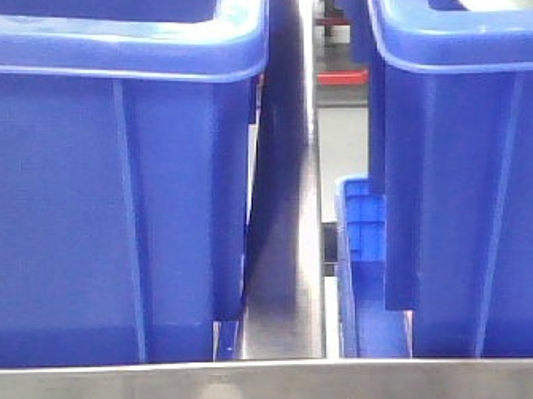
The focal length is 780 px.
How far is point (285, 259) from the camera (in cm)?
39.1
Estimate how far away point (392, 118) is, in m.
0.315
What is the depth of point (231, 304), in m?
0.362
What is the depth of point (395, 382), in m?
0.334
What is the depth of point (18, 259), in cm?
31.5
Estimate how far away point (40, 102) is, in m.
0.276
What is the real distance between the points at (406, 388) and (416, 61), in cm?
15.0
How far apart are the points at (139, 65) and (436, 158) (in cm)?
11.2
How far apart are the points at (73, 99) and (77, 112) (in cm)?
0.5
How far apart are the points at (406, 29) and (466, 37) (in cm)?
2.0
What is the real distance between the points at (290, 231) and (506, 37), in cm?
19.3
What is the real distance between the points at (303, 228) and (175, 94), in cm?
15.5
